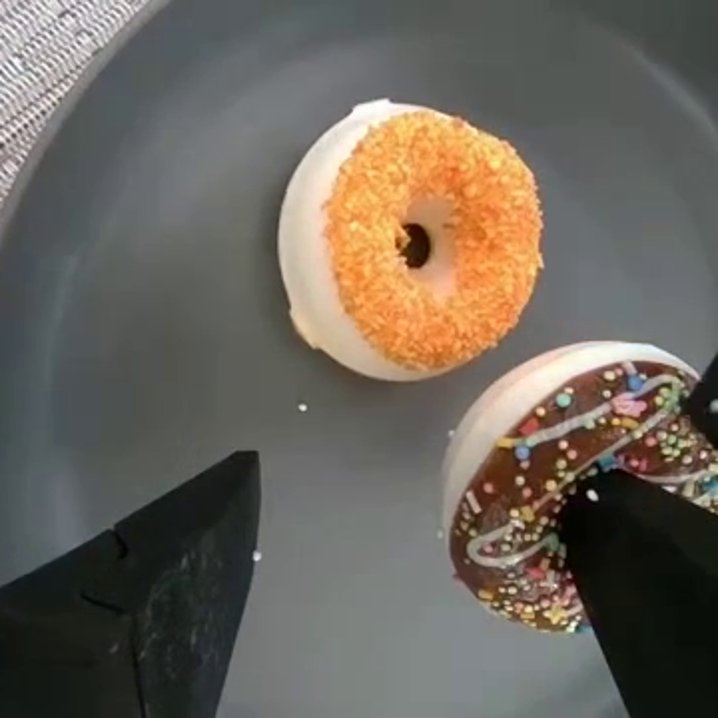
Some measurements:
Question: The dark grey plate at x=84, y=318 is on the left or the right of the end effector?
Answer: Left.

Question: How far should I advance the hand so its fingertips are level with the dark grey plate at x=84, y=318?
Answer: Approx. 1.6 cm.

Question: The orange mini donut at x=413, y=238 sideways from the fingers: how far?
Answer: Right 0.7 cm.

Question: How far forward of the tool tip is the orange mini donut at x=413, y=238, along the tool axis?
Answer: Approx. 3.2 cm.

